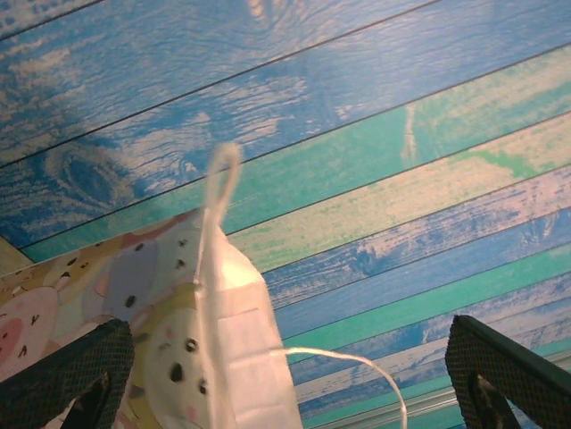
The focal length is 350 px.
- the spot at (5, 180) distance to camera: 36 centimeters
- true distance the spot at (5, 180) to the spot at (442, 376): 97 centimeters
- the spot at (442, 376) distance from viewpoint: 88 centimeters
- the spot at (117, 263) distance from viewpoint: 20 centimeters
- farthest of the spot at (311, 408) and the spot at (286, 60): The spot at (311, 408)
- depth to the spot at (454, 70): 38 centimeters
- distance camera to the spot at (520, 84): 41 centimeters
